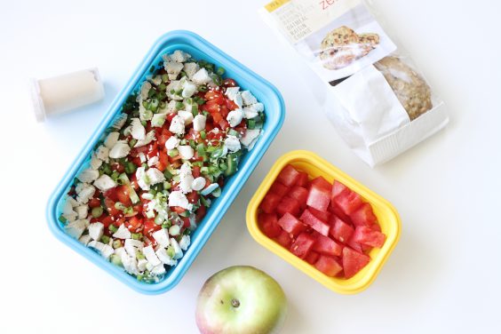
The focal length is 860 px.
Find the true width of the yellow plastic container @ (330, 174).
9.0 centimeters.
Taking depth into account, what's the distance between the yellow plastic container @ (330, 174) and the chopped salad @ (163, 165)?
14.6 centimeters.
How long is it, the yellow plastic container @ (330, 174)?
12.6 centimeters.
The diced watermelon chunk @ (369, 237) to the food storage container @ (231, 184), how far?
12.8 centimeters.
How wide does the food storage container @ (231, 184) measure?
12.9 centimeters.
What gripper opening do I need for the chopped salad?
10.8 centimeters.
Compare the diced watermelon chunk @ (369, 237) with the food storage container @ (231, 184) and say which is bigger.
The food storage container.
